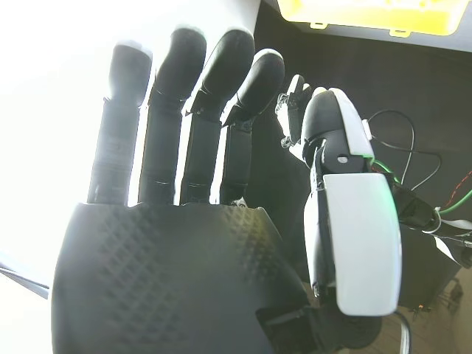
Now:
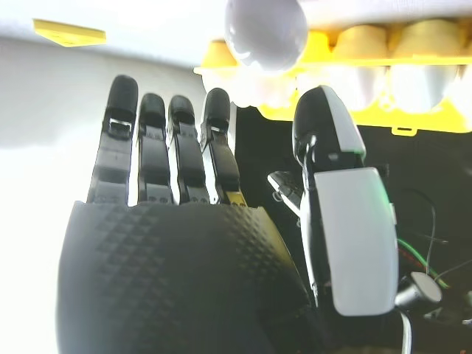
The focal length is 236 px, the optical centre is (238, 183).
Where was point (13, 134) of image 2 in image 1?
out of view
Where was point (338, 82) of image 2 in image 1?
out of view
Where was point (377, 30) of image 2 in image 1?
out of view
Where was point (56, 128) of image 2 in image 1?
out of view
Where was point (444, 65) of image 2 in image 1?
out of view
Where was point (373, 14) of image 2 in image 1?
out of view
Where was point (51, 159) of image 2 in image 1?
[103, 14]
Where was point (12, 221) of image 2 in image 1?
[64, 57]
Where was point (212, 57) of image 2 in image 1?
out of view
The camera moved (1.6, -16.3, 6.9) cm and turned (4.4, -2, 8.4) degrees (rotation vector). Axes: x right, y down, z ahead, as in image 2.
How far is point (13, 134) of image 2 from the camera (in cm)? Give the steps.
In image 1: out of view, so can't triangulate
Estimated depth ≈ 25.6 cm
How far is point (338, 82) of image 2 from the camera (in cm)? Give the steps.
In image 1: out of view, so can't triangulate
Estimated depth ≈ 18.3 cm
